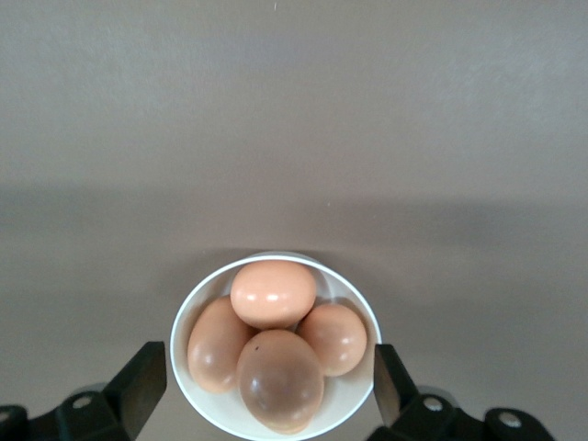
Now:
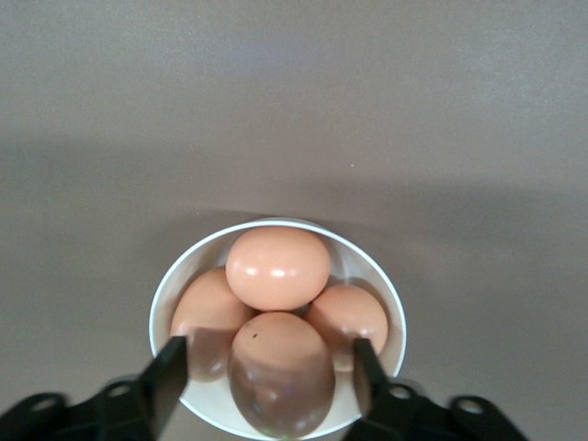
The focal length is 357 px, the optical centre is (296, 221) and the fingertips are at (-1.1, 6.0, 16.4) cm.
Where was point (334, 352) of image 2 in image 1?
[323, 358]
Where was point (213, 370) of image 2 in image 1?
[225, 381]
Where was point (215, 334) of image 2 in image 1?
[225, 351]
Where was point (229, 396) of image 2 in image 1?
[239, 402]
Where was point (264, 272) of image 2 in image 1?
[261, 297]
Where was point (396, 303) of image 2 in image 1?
[371, 317]
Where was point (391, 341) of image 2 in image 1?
[370, 348]
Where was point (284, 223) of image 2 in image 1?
[276, 257]
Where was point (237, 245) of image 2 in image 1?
[238, 277]
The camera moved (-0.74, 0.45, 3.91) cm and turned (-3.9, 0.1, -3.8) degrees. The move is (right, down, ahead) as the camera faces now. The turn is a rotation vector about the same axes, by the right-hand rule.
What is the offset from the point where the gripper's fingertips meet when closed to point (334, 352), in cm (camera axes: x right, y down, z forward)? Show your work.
Match in image 1: (323, 358)
Lens distortion: small
With the camera's turn undone = (323, 358) rotated by (3.9, -0.1, 3.8) degrees = (314, 332)
Shift in x = 314 - 334 = -20 px
Pixels from centre = 314 - 296 = 18 px
Depth = (focal length * move right - pixels from centre * move ahead) / shift = (357 * (-0.74) - 18 * 3.91) / (-20) = (-264.18 - 70.38) / (-20) = -334.56 / (-20) = 16.7 cm
Right of the camera = (x - centre x) * depth / focal length = (334 - 296) * 16.7 / 357 = 1.8 cm
Down from the camera = (y - centre y) * depth / focal length = (352 - 221) * 16.7 / 357 = 6.1 cm
From the fingertips = (right, down, depth) - fingertips = (1.8, 6.1, 16.7) - (-1.1, 6.0, 16.4) = (2.9, 0.1, 0.3) cm
Would the fingertips close on that exact spot? maybe
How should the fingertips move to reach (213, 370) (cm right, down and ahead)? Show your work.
Match in image 1: (225, 381)
Lens distortion: small
With the camera's turn undone = (225, 381) rotated by (3.9, -0.1, 3.8) degrees = (217, 348)
Shift in y = 348 - 370 = -22 px
Pixels from centre = 348 - 221 = 127 px
Depth = (focal length * move down - pixels from centre * move ahead) / shift = (357 * 0.45 - 127 * 3.91) / (-22) = (160.65 - 496.57) / (-22) = -335.92 / (-22) = 15.3 cm
Right of the camera = (x - centre x) * depth / focal length = (213 - 296) * 15.3 / 357 = -3.6 cm
Down from the camera = (y - centre y) * depth / focal length = (370 - 221) * 15.3 / 357 = 6.4 cm
From the fingertips = (right, down, depth) - fingertips = (-3.6, 6.4, 15.3) - (-1.1, 6.0, 16.4) = (-2.5, 0.4, -1.1) cm
Would the fingertips close on that exact spot? maybe
